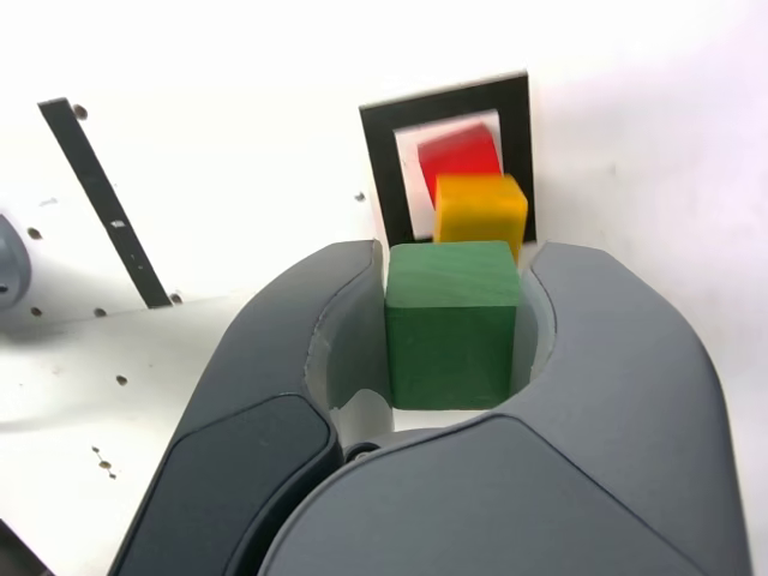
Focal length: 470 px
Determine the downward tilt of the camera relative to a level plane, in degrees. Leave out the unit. 60
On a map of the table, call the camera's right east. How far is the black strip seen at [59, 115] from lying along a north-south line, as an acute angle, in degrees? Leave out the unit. 17
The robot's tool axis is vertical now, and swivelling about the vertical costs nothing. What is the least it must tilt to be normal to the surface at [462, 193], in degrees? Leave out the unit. 85
